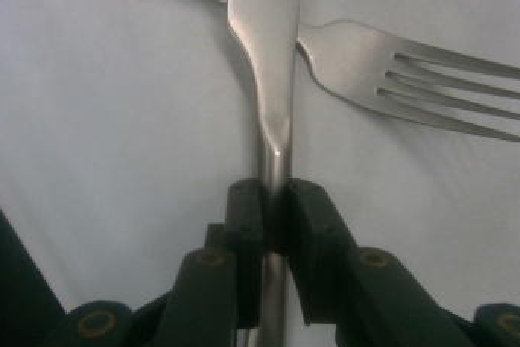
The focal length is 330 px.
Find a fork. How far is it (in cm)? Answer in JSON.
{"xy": [364, 61], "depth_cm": 10.4}
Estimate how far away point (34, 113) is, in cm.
10.8
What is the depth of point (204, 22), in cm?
10.4
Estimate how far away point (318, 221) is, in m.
0.074
